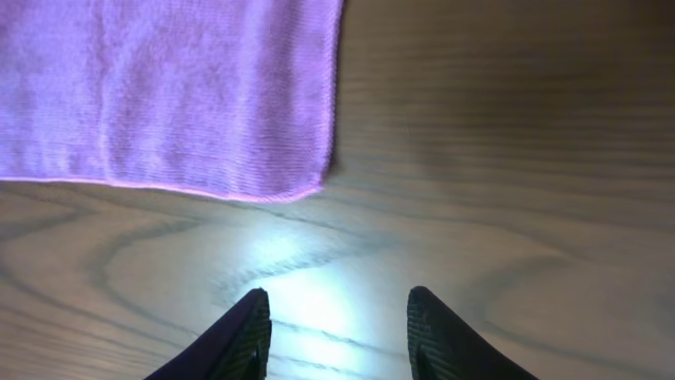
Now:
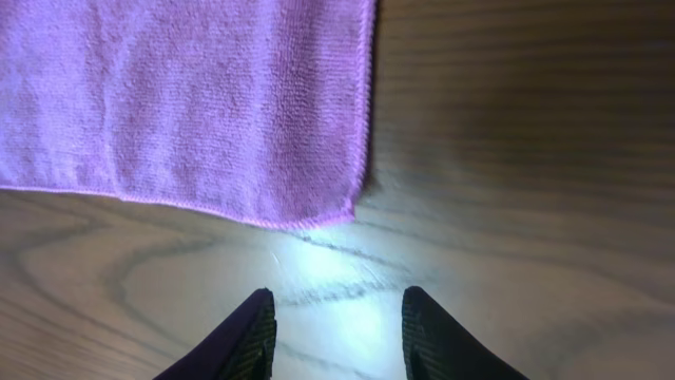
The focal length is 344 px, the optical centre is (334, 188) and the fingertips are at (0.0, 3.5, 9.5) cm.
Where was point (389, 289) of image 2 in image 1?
[352, 256]
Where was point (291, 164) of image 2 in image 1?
[270, 147]
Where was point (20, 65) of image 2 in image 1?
[19, 65]
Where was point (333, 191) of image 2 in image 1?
[304, 170]
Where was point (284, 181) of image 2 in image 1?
[264, 160]
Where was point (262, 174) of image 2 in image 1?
[245, 155]
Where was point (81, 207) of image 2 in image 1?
[69, 196]
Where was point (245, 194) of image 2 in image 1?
[229, 175]
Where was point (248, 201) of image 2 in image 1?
[232, 180]
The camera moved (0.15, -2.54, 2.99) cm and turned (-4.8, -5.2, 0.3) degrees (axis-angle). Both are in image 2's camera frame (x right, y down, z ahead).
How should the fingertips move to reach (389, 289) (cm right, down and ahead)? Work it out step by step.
Same point in image 1: (352, 256)
Lens distortion: small
Corrected for the turn = (352, 256) rotated by (4.8, 5.2, -0.3) degrees = (383, 227)
Shift in y = 227 - 289 = -62 px
Pixels from centre = 227 - 188 = 39 px
Depth = (focal length · move down - pixels from centre · move ahead) / shift = (344 · (-2.54) - 39 · 2.99) / (-62) = (-873.76 - 116.61) / (-62) = -990.37 / (-62) = 16.0 cm
Right of the camera = (x - centre x) · depth / focal length = (389 - 334) · 16.0 / 344 = 2.6 cm
Down from the camera = (y - centre y) · depth / focal length = (289 - 188) · 16.0 / 344 = 4.7 cm
Offset = (right, down, depth) - fingertips = (2.6, 4.7, 16.0) - (0.0, 3.5, 9.5) = (2.6, 1.2, 6.5) cm
If I closed now, would that point be between the fingertips? no
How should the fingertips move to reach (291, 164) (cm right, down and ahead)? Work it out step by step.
Same point in image 1: (270, 147)
Lens distortion: small
Corrected for the turn = (270, 147) rotated by (4.8, 5.2, -0.3) degrees = (301, 118)
Shift in y = 118 - 164 = -46 px
Pixels from centre = 118 - 188 = -70 px
Depth = (focal length · move down - pixels from centre · move ahead) / shift = (344 · (-2.54) - (-70) · 2.99) / (-46) = (-873.76 - (-209.3)) / (-46) = -664.46 / (-46) = 14.4 cm
Right of the camera = (x - centre x) · depth / focal length = (291 - 334) · 14.4 / 344 = -1.8 cm
Down from the camera = (y - centre y) · depth / focal length = (164 - 188) · 14.4 / 344 = -1.0 cm
Offset = (right, down, depth) - fingertips = (-1.8, -1.0, 14.4) - (0.0, 3.5, 9.5) = (-1.8, -4.5, 4.9) cm
If I closed now, would that point be between the fingertips? no
